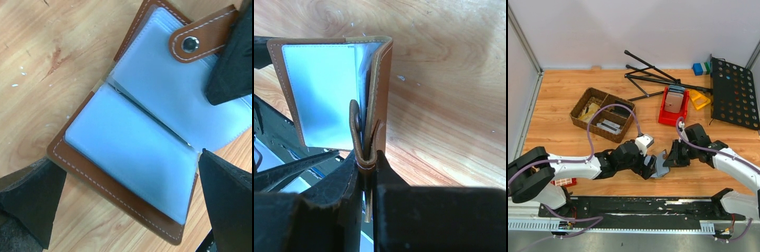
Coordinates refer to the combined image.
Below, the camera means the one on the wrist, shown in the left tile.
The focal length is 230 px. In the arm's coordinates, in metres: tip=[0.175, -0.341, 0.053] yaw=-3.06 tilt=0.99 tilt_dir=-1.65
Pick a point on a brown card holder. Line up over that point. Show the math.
Brown card holder: at (156, 118)
Going straight down, the gripper lands at: (133, 154)
Error right in the picture: about 0.019 m
Error up in the picture: about 0.027 m
Picture right, in the arm's axes = (cos(yaw), sin(yaw)) = (cos(-3.06), sin(-3.06)) = (-0.997, -0.082)
Picture up, in the arm's axes = (-sin(yaw), cos(yaw)) = (0.082, -0.997)
Move = error right * picture right + error up * picture up = 0.019 * (-0.997, -0.082) + 0.027 * (0.082, -0.997) = (-0.017, -0.028) m
Goal = tip + move = (0.175, -0.341) + (-0.017, -0.028) = (0.158, -0.369) m
Distance to move = sqrt((-0.017)^2 + (-0.028)^2) = 0.033 m
Lined up before moving (within 0.02 m)? 0.033 >= 0.02, so no
